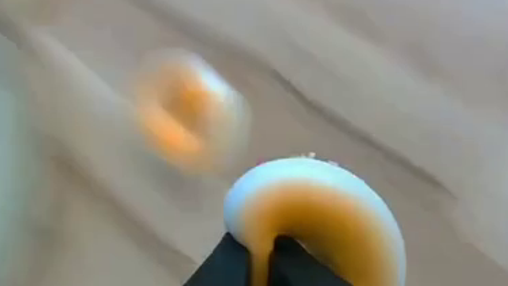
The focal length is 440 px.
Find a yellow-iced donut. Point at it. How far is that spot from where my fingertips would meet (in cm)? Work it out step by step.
Where the fingertips would meet: at (263, 255), depth ≈ 10.9 cm
Yellow-iced donut: at (191, 109), depth ≈ 21.0 cm
Ahead = object depth - fingertip depth = 21.0 - 10.9 = 10.1 cm
Right of the fingertips ≈ -2.4 cm
Down from the fingertips ≈ -5.2 cm
Straight-line distance = sqrt(ahead^2 + right^2 + down^2) = sqrt(10.1^2 + (-2.4)^2 + (-5.2)^2) = 11.6 cm
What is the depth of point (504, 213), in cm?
17.2
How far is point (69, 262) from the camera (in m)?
0.259
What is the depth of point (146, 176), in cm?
24.1
